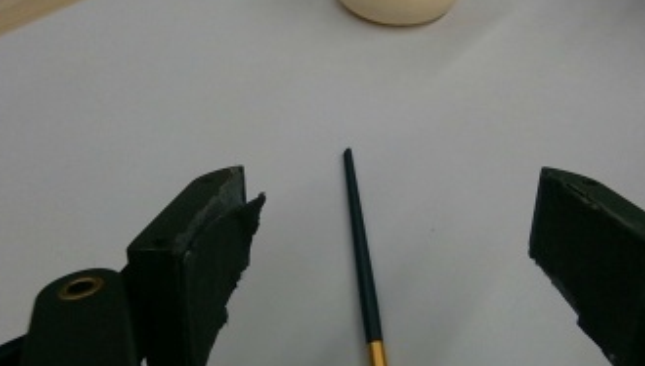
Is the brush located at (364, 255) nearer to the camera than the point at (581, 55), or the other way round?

Should be the brush located at (364, 255).

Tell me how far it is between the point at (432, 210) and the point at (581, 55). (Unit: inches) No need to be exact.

My estimate is 7 in.

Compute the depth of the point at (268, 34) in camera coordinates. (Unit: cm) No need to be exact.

It's about 32 cm away.

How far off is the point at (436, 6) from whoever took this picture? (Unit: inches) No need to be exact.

Maybe 12 in.

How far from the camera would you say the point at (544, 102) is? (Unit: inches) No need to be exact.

The depth is 11 in.

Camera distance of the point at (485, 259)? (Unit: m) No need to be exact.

I'd estimate 0.21 m.

